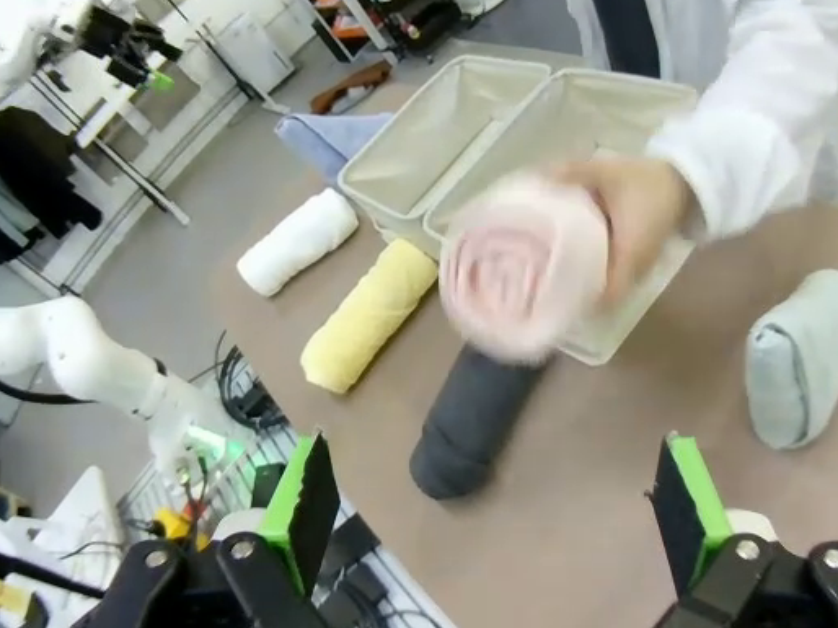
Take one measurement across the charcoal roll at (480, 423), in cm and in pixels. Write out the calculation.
Real size ≈ 8.5 cm
Endpoints: (435, 400), (507, 438)
Size in the image = √((507 − 435)² + (438 − 400)²) = 81 px
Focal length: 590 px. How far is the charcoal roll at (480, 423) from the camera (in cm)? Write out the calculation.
Depth = focal length × real size ÷ size in the image = 590 × 8.5 ÷ 81 = 61.9 cm
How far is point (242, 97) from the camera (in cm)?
413.8
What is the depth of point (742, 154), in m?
0.383
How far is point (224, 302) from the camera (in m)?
1.042
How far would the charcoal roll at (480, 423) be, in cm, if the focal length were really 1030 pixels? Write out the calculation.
Depth = focal length × real size ÷ size in the image = 1030 × 8.5 ÷ 81 = 108.1 cm
